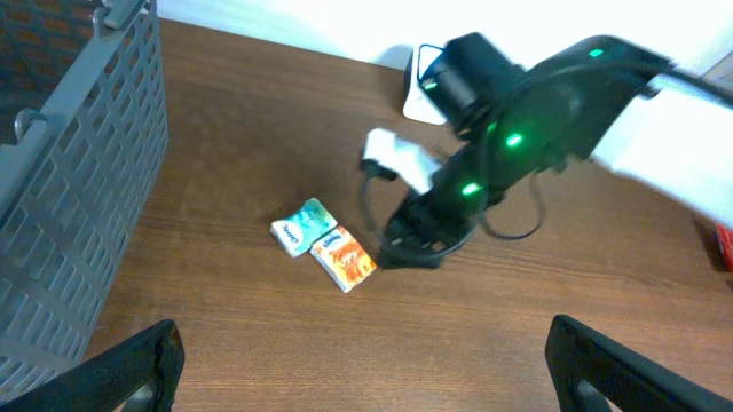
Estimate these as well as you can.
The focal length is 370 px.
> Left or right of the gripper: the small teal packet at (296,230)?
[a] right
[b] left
[b] left
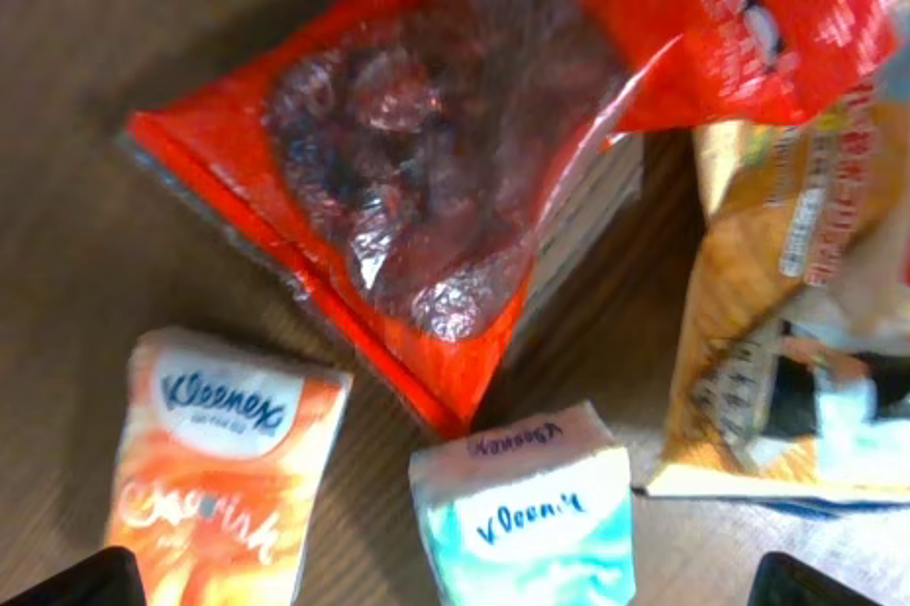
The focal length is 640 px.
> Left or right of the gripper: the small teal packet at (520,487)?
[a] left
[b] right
[b] right
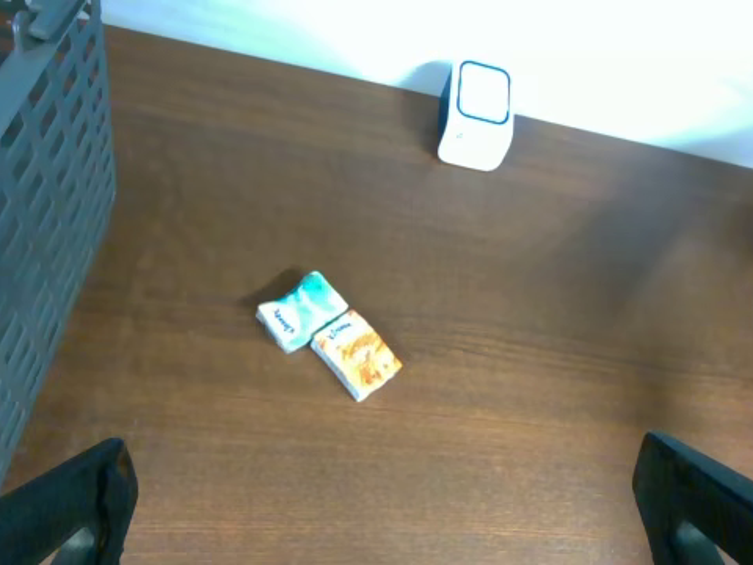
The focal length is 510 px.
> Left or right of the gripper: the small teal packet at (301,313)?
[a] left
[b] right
[a] left
